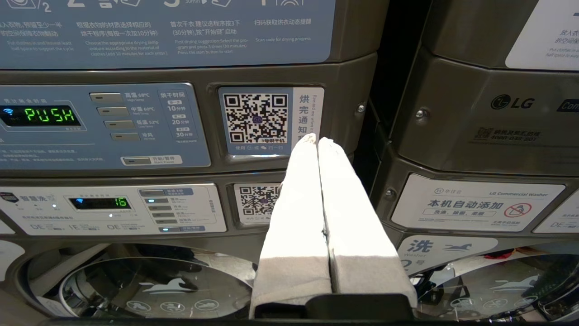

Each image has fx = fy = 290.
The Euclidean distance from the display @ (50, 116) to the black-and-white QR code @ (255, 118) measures 19 centimetres.
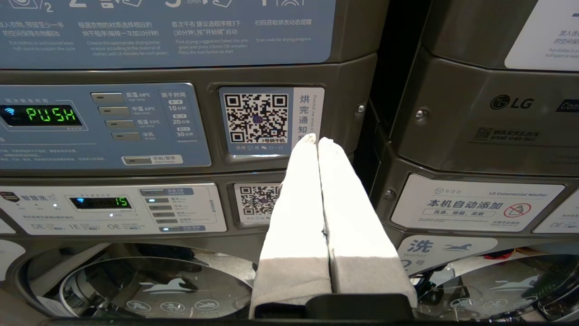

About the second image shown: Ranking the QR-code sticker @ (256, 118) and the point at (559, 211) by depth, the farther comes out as the point at (559, 211).
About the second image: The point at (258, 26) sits 23 centimetres from the camera.
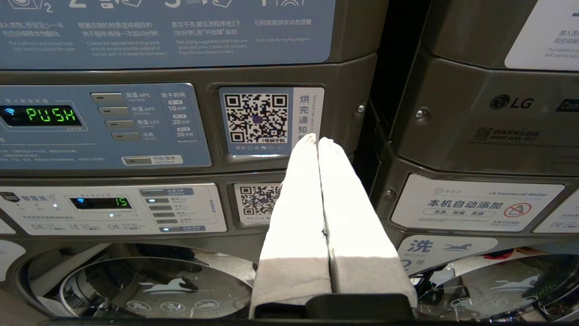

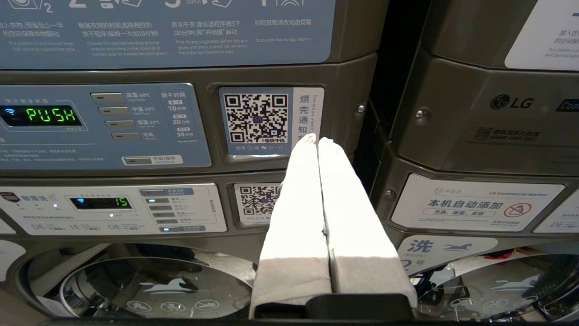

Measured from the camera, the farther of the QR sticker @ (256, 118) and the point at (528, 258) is the point at (528, 258).
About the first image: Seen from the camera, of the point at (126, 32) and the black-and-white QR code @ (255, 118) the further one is the black-and-white QR code @ (255, 118).
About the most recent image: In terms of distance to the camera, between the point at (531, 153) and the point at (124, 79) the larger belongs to the point at (531, 153).
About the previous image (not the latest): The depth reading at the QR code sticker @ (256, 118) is 30 centimetres.
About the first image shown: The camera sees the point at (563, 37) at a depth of 24 centimetres.
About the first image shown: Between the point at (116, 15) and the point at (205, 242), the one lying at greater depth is the point at (205, 242).
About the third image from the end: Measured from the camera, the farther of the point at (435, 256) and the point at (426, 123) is the point at (435, 256).
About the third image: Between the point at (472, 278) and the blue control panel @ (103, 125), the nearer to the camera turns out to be the blue control panel @ (103, 125).
